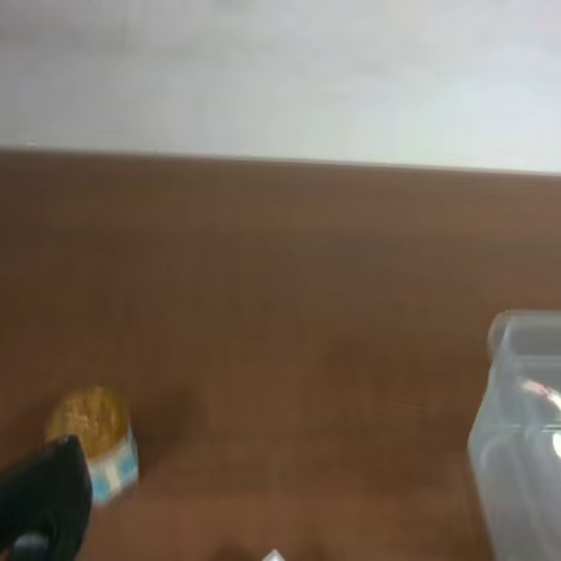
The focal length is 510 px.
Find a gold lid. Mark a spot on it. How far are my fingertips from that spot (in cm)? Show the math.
Where the fingertips would meet: at (333, 461), depth ≈ 9.5 cm
Gold lid: at (89, 418), depth ≈ 25.9 cm
Ahead = object depth − fingertip depth = 25.9 − 9.5 = 16.4 cm
Right of the fingertips ≈ -12.7 cm
Down from the fingertips ≈ 3.6 cm
Straight-line distance = √(ahead² + right² + down²) = √(16.4² + (-12.7)² + 3.6²) = 21.1 cm
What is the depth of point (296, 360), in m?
0.374
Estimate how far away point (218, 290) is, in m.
0.423
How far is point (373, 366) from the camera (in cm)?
37.8
